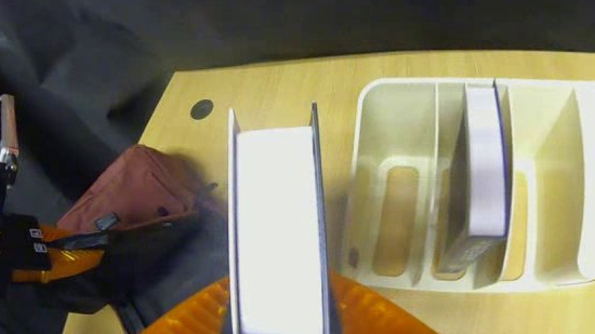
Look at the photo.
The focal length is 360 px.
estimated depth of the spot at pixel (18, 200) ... 66.8 centimetres.
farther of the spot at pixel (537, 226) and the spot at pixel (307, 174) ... The spot at pixel (537, 226).
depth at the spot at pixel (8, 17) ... 47.4 centimetres.
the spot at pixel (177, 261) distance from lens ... 51.6 centimetres.
